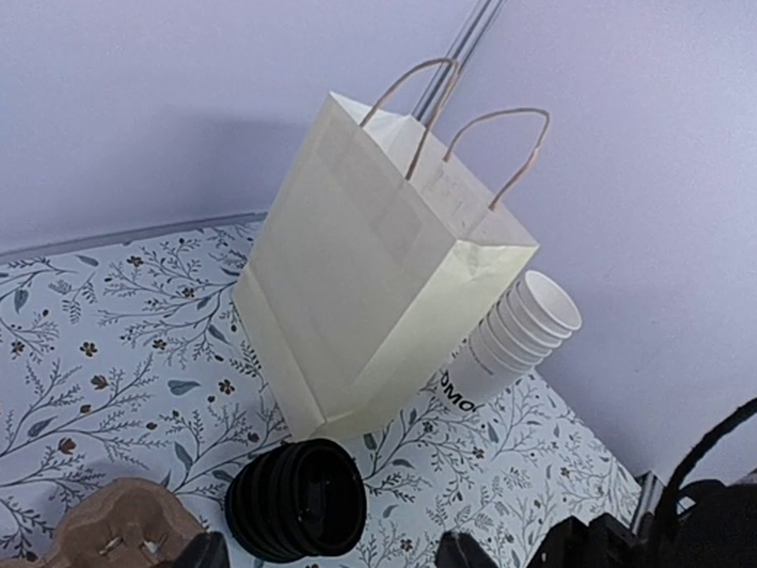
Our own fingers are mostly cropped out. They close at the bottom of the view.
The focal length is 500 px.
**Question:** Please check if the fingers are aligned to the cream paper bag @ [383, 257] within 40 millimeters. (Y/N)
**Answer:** N

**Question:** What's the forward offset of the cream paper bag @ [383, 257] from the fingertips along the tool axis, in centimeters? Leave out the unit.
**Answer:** 28

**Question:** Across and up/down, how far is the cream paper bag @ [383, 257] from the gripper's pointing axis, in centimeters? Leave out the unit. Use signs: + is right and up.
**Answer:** [4, -4]

